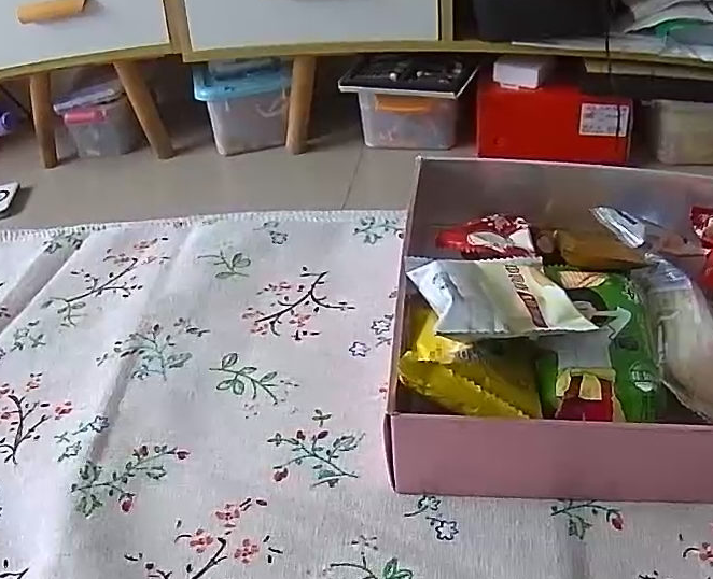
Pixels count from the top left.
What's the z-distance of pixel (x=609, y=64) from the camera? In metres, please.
about 1.037 m
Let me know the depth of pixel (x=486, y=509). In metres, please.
about 0.294 m
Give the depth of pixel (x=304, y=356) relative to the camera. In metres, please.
about 0.371 m
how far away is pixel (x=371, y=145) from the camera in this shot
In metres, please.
about 1.212 m
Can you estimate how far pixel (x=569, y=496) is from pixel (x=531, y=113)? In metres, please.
about 0.883 m
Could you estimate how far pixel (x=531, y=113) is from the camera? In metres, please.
about 1.096 m
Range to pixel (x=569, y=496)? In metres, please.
about 0.293 m
